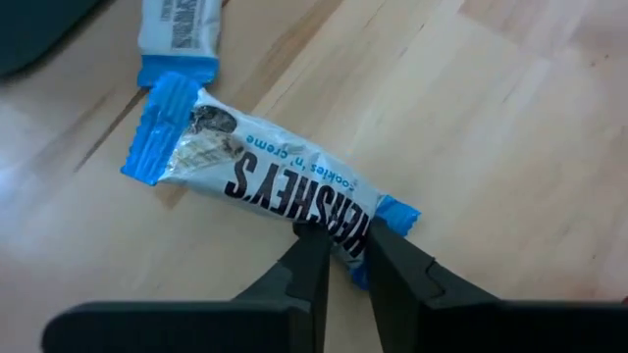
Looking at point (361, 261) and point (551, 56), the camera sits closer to point (361, 261).
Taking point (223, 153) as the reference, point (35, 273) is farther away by 3cm.
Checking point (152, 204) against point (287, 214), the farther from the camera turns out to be point (152, 204).
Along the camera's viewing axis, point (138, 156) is 8cm out.
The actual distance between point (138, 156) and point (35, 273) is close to 8cm.
